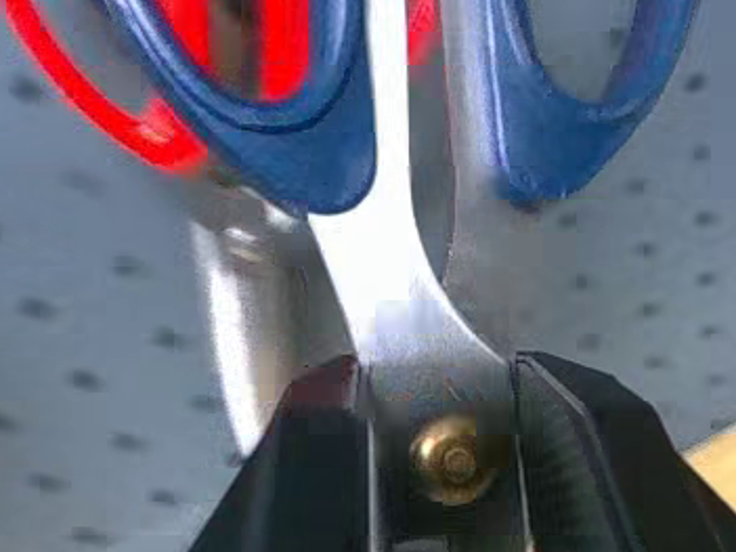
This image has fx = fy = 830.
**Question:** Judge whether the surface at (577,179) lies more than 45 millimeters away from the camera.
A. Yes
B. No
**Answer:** A

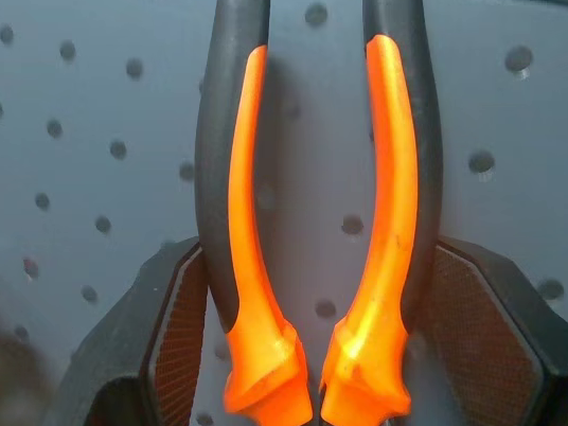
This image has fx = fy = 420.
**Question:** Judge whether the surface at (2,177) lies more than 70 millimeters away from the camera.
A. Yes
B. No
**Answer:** A

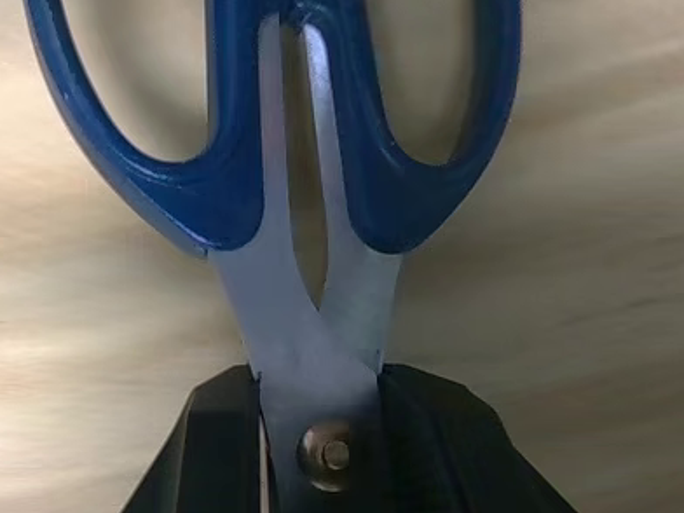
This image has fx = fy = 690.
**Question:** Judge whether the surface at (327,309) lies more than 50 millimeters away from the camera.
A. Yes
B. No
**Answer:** A

